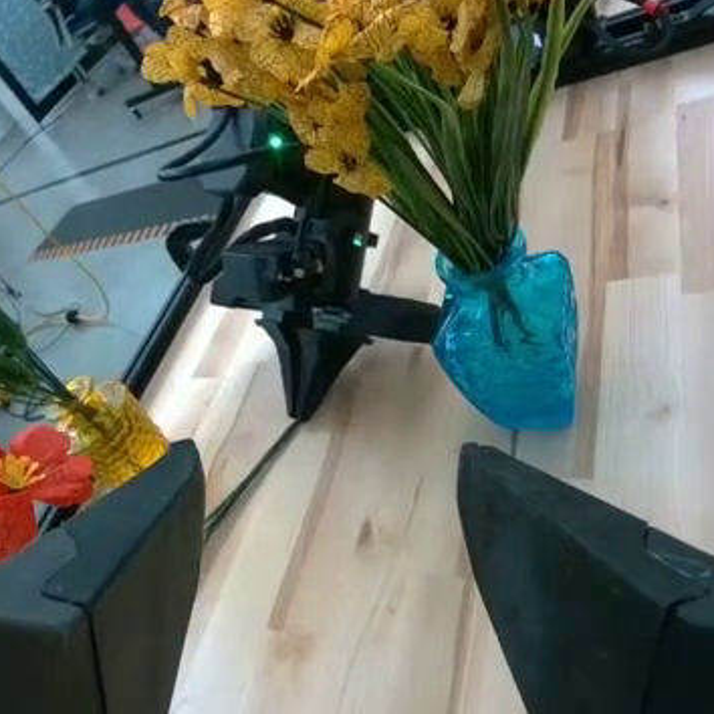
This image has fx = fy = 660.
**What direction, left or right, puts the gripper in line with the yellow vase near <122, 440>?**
Left

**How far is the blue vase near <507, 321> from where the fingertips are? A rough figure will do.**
Approximately 0.25 m

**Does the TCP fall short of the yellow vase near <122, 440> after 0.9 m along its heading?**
No

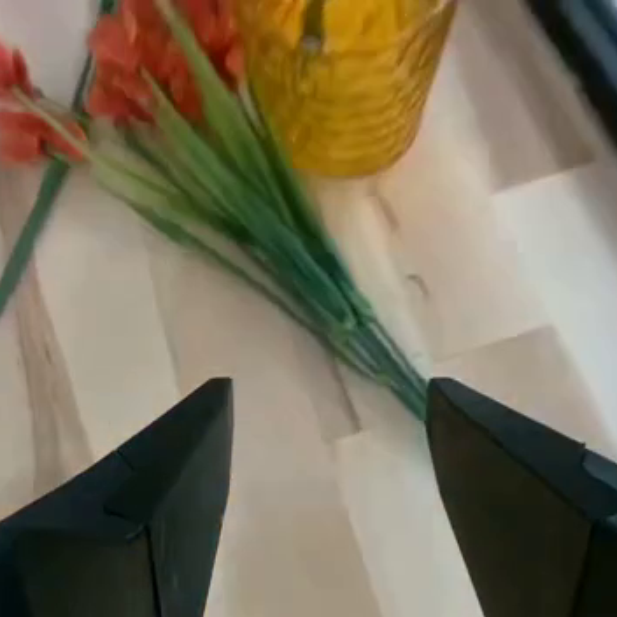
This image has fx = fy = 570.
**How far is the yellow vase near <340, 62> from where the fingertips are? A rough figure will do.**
Approximately 0.11 m

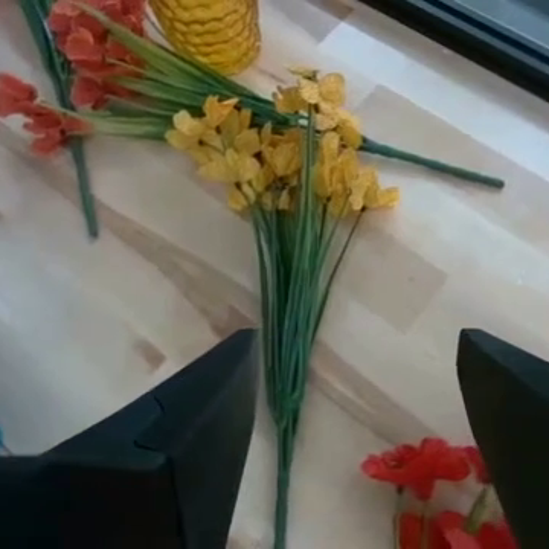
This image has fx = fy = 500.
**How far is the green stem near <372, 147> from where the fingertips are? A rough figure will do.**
Approximately 0.22 m

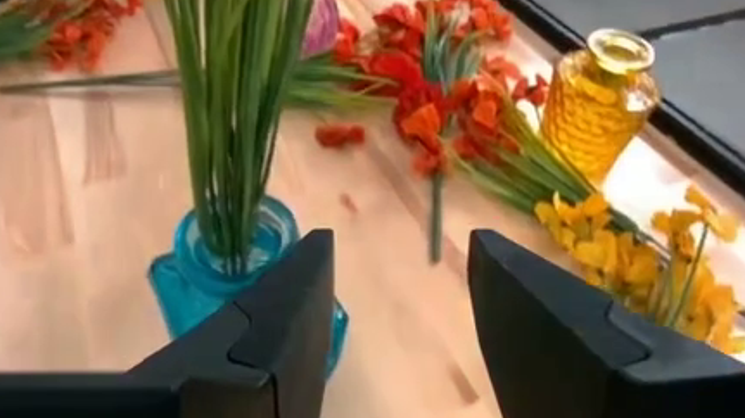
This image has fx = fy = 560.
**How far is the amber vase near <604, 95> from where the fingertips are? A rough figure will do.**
Approximately 0.31 m

